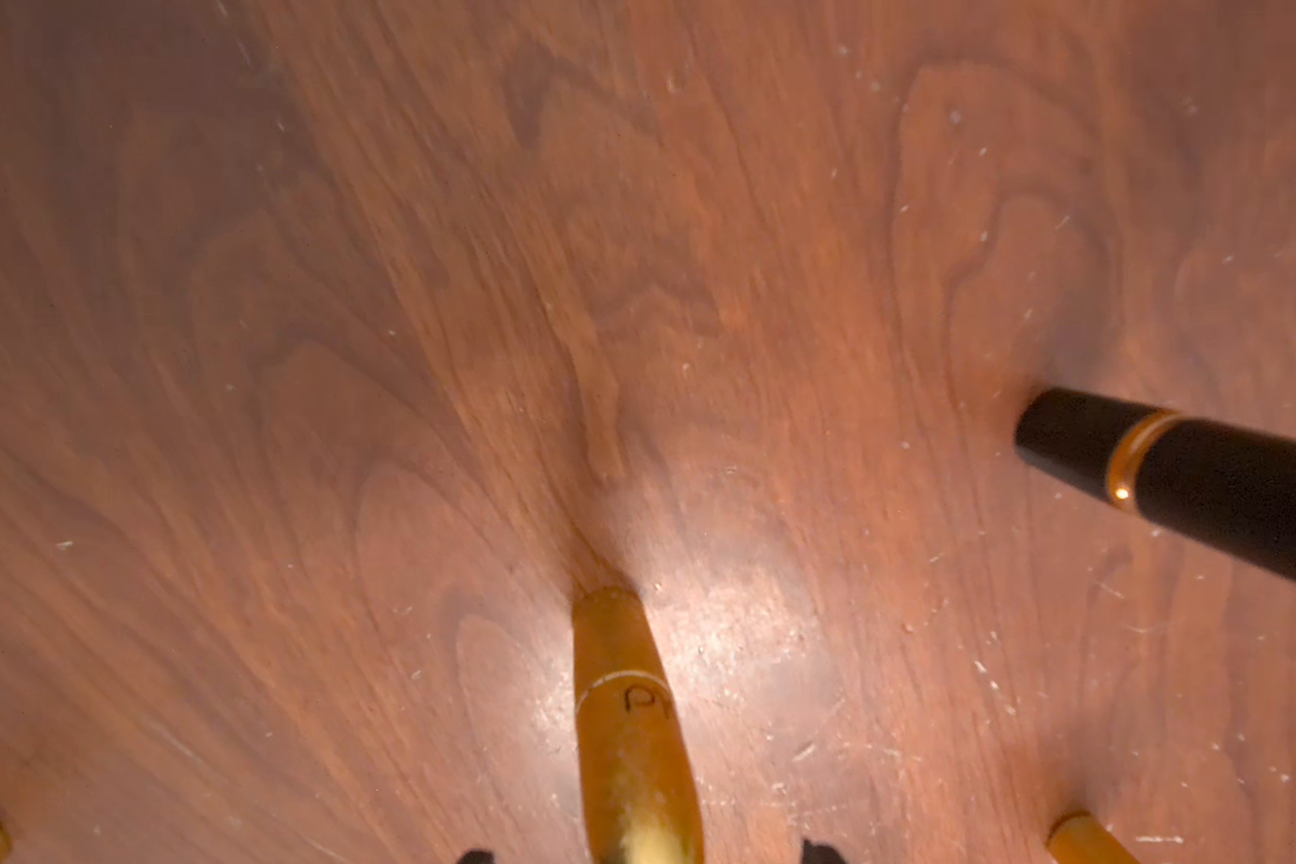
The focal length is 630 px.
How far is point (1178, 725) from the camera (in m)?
0.196
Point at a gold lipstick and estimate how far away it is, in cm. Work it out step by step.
Pixel: (635, 762)
Opposite edges: (580, 769), (688, 752)
Apparent span = √((688 - 580)² + (769 - 752)²) = 109 px
Real span ≈ 1.8 cm
Depth = focal length × real span / apparent span = 630 × 1.8 / 109 = 10.4 cm
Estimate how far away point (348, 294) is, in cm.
12.1
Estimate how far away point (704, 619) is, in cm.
15.7
